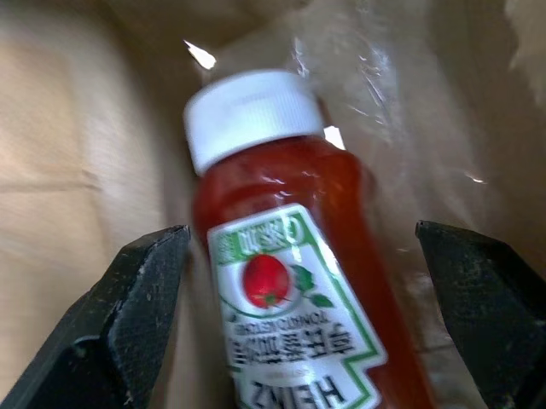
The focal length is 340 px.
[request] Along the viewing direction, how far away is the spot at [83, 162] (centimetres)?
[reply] around 9.4 cm
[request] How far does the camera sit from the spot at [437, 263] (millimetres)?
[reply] around 89 mm
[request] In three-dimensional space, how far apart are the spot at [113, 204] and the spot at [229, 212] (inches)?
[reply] around 1.3 in
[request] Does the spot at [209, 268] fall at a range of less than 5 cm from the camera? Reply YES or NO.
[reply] NO
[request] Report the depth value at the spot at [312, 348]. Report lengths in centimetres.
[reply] around 8.6 cm
